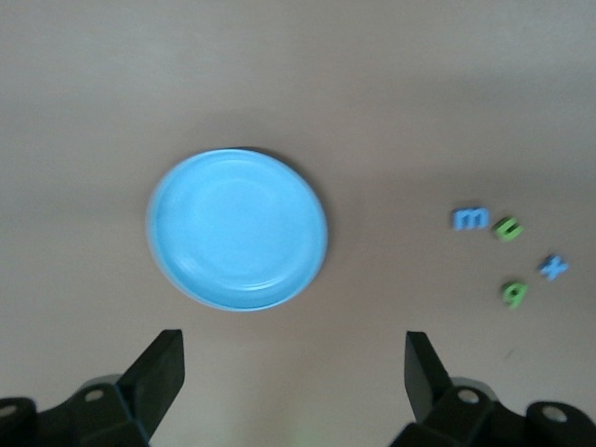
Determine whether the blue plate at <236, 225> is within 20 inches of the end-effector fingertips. yes
